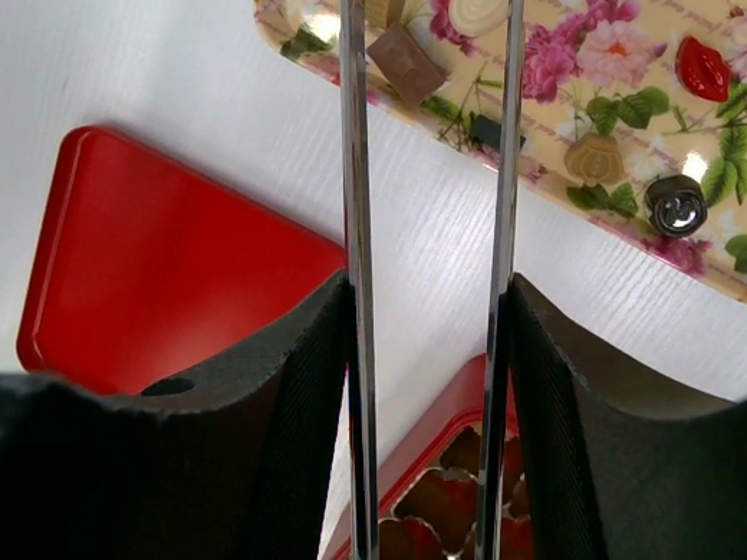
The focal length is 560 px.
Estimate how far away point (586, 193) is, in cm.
27.6
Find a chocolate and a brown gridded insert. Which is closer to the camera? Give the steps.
Chocolate: at (397, 53), depth ≈ 26.0 cm
Brown gridded insert: at (428, 524), depth ≈ 29.8 cm
Compare the depths: 26.0 < 29.8
Closer: chocolate
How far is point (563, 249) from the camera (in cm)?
29.0
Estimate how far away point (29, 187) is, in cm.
33.7
